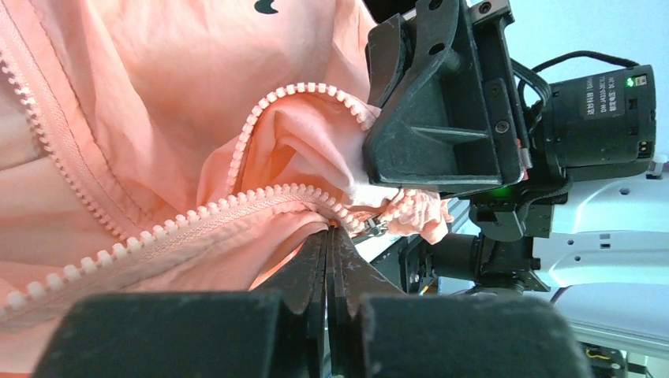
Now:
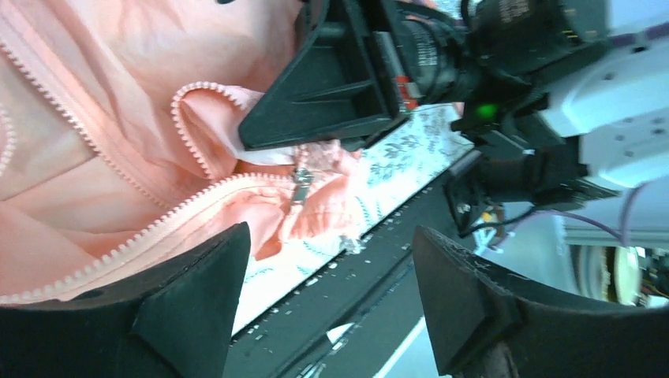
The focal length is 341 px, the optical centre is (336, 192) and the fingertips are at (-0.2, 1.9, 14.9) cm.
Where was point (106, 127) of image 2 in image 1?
[73, 122]
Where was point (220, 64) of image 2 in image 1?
[235, 79]
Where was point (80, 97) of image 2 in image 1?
[48, 74]
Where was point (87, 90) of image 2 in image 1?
[62, 67]
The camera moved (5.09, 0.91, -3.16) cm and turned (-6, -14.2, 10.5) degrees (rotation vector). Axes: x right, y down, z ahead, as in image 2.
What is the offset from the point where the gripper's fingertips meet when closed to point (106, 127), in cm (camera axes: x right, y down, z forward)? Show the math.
Same point in image 1: (73, 122)
Lens distortion: small
With the camera's turn undone = (73, 122) rotated by (6, 14.2, -10.5) degrees = (175, 133)
Shift in x = 175 - 106 = 69 px
Pixels from centre = 175 - 336 = -161 px
Depth = (focal length * move right - pixels from centre * move ahead) / shift = (341 * 5.09 - (-161) * (-3.16)) / 69 = (1735.69 - 508.76) / 69 = 1226.93 / 69 = 17.8 cm
Right of the camera: about -12.2 cm
Down from the camera: about -3.4 cm
From the fingertips = (right, down, depth) - fingertips = (-12.2, -3.4, 17.8) - (-0.2, 1.9, 14.9) = (-12.0, -5.3, 2.9) cm
Would the fingertips close on that exact spot? no
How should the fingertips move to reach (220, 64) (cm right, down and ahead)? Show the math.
Same point in image 1: (235, 79)
Lens distortion: small
With the camera's turn undone = (235, 79) rotated by (6, 14.2, -10.5) degrees = (298, 57)
Shift in x = 298 - 220 = 78 px
Pixels from centre = 298 - 336 = -38 px
Depth = (focal length * move right - pixels from centre * move ahead) / shift = (341 * 5.09 - (-38) * (-3.16)) / 78 = (1735.69 - 120.08) / 78 = 1615.61 / 78 = 20.7 cm
Right of the camera = (x - centre x) * depth / focal length = (220 - 336) * 20.7 / 341 = -7.0 cm
Down from the camera = (y - centre y) * depth / focal length = (64 - 192) * 20.7 / 341 = -7.8 cm
From the fingertips = (right, down, depth) - fingertips = (-7.0, -7.8, 20.7) - (-0.2, 1.9, 14.9) = (-6.8, -9.7, 5.8) cm
Would the fingertips close on that exact spot? no
